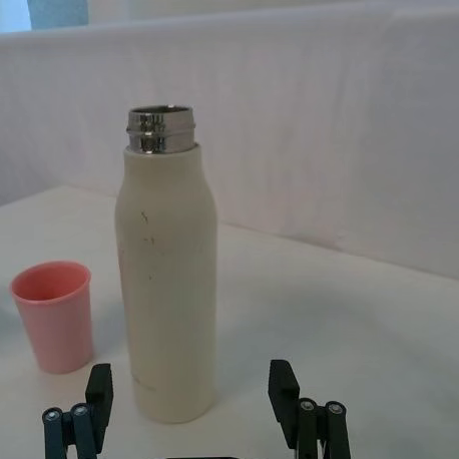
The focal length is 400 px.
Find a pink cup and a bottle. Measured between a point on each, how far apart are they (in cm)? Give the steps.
Pink cup: at (42, 286), depth ≈ 36.7 cm
Bottle: at (164, 214), depth ≈ 22.8 cm
Offset across the image ≈ 13.0 cm
Depth offset = 36.7 − 22.8 = 13.9 cm
Straight-line distance = √(offset across the image² + depth offset²) = √(13.0² + 13.9²) = 19.0 cm
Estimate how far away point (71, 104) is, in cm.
73.2
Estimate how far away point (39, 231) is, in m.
0.656
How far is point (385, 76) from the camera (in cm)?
43.0
